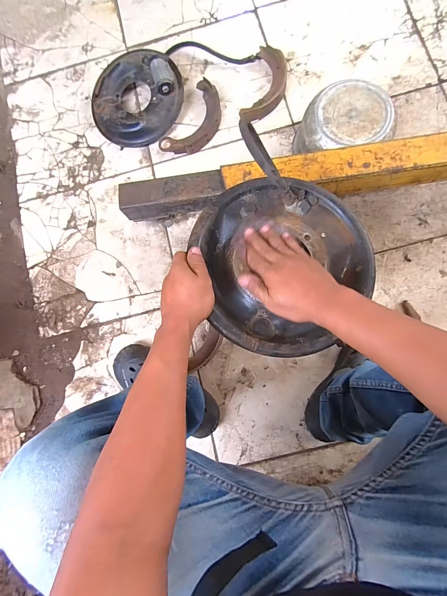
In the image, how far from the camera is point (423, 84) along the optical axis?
770 mm

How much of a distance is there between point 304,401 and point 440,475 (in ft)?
1.267

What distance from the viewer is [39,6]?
92.1 centimetres

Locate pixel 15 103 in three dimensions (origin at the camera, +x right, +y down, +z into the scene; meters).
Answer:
(-0.622, -0.581, 0.876)

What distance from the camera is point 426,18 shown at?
0.789m

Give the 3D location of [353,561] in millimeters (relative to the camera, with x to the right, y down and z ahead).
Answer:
(133, 270, 301)

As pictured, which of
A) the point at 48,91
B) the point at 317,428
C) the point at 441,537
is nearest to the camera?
the point at 441,537

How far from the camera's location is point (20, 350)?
2.557 feet

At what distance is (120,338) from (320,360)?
1.635 ft

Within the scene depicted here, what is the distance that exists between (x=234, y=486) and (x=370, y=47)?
107.8cm

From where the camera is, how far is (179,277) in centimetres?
38.6

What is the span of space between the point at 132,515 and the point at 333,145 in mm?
720

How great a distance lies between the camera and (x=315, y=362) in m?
0.698

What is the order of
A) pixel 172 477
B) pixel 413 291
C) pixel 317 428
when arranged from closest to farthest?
pixel 172 477 → pixel 317 428 → pixel 413 291

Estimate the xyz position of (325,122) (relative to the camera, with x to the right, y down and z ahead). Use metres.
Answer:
(0.226, -0.389, 0.649)

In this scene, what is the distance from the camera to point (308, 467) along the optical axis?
2.168 feet

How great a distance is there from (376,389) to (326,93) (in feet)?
2.090

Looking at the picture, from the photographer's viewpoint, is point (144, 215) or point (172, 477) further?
point (144, 215)

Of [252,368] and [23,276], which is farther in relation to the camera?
[23,276]

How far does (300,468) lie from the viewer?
2.172 feet

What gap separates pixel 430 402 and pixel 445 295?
0.550m

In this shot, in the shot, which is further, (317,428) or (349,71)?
(349,71)

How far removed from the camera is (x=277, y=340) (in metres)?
0.405
